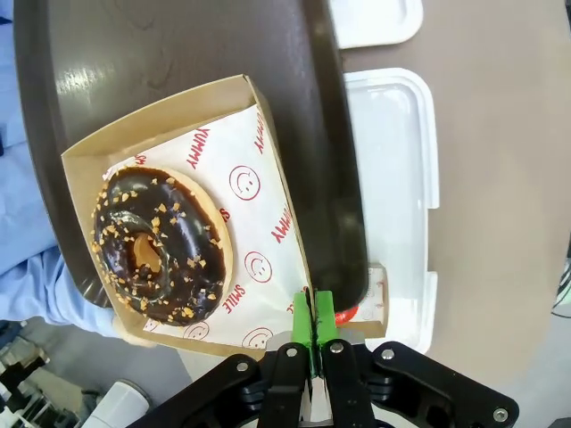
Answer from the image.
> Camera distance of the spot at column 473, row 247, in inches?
About 17.2 inches
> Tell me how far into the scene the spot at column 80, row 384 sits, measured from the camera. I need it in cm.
About 273.3 centimetres
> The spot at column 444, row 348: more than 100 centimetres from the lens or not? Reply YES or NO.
NO
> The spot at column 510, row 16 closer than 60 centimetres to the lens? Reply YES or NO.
YES
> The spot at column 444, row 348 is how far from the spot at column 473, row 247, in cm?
About 20.5 centimetres
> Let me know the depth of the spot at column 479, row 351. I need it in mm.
About 508 millimetres
